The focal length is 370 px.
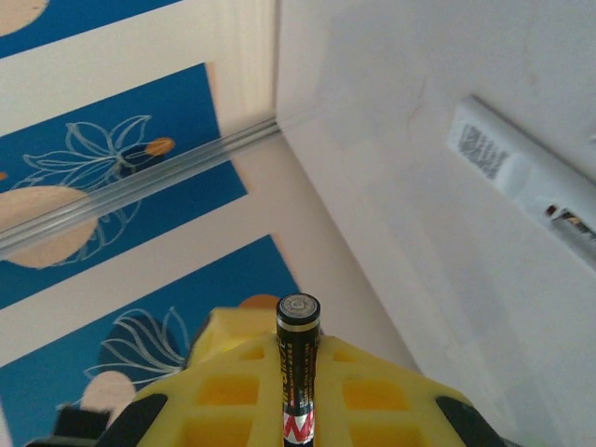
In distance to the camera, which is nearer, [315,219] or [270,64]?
[270,64]

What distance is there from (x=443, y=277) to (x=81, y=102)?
0.598 m

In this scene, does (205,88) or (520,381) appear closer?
(520,381)

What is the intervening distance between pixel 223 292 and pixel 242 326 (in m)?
0.675

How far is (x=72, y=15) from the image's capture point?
17.57 inches

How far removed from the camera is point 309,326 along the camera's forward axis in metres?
0.080

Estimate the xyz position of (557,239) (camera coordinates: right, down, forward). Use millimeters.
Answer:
(189, 12, 262)

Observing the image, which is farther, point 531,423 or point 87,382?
point 87,382

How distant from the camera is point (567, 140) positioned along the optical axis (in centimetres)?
24.3

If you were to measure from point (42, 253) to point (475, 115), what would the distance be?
2.814 ft

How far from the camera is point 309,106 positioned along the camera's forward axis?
2.055 feet

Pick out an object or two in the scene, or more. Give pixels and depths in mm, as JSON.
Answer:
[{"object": "battery", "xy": [298, 372], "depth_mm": 85}]

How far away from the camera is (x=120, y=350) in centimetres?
73.7

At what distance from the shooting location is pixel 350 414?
58mm

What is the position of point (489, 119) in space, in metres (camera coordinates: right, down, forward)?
(0.148, -0.080, 0.279)

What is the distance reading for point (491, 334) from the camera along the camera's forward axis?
43.0cm

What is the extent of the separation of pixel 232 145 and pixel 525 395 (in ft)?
2.376

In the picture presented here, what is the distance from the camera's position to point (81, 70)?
520 millimetres
